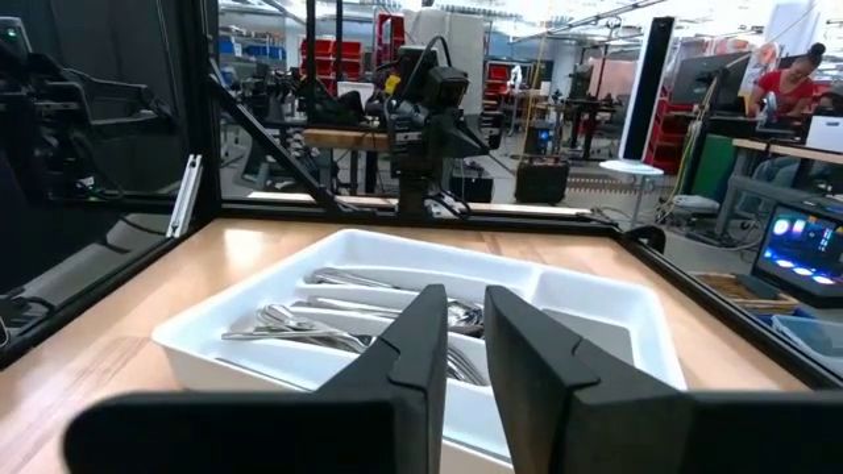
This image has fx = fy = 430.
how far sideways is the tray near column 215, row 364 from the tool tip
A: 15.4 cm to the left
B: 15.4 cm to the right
A
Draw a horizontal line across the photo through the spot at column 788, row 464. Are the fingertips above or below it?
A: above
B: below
A
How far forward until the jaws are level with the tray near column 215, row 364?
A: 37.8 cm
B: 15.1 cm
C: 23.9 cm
B
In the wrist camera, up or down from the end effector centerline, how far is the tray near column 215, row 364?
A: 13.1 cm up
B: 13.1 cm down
B
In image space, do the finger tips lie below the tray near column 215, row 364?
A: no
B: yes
A
